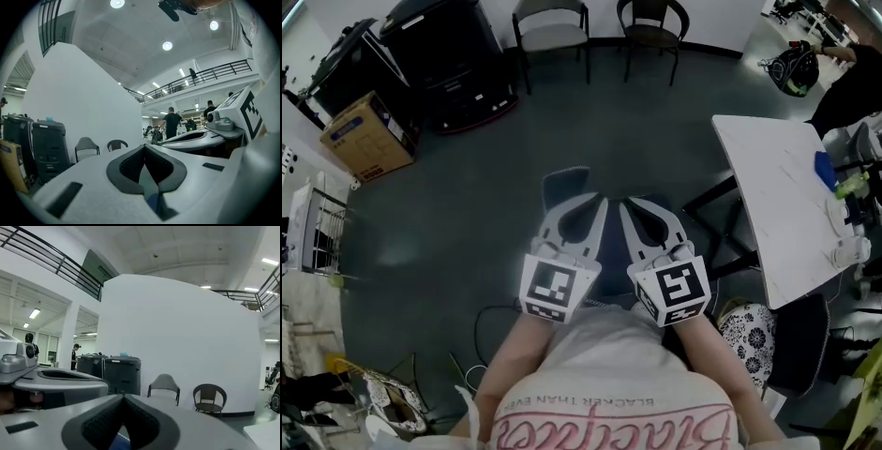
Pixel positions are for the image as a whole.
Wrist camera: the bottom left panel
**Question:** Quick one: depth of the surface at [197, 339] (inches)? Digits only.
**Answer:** 72.6

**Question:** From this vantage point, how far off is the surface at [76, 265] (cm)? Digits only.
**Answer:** 221.8

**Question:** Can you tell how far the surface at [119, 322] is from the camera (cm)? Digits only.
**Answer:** 261.6

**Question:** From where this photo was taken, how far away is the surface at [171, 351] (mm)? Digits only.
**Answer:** 1976

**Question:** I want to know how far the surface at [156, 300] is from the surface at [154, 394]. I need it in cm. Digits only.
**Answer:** 213.6

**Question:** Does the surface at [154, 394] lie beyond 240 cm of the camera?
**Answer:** no

